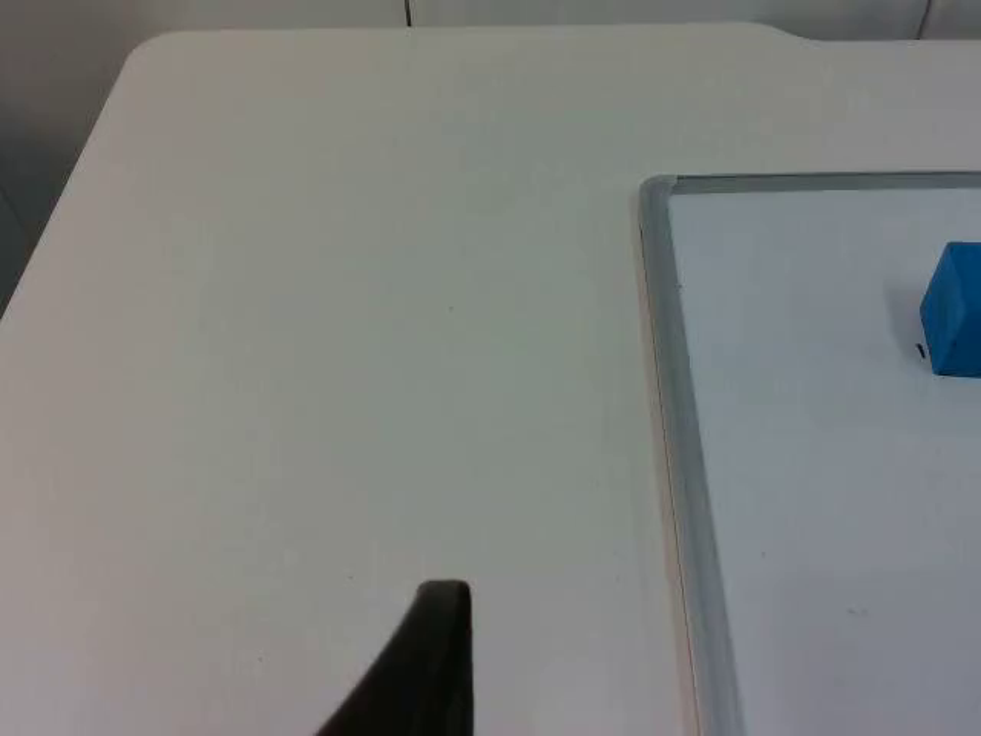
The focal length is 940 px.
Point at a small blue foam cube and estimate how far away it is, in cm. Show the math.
Position in the image: (954, 310)
Edges: (948, 243), (948, 376)
Apparent size = 376 - 243 = 133 px
Physical size: about 6.6 cm
Distance = focal length * physical size / apparent size = 940 * 6.6 / 133 = 46.6 cm
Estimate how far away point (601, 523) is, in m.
0.432
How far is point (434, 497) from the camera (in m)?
0.443
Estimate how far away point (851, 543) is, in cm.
42.1
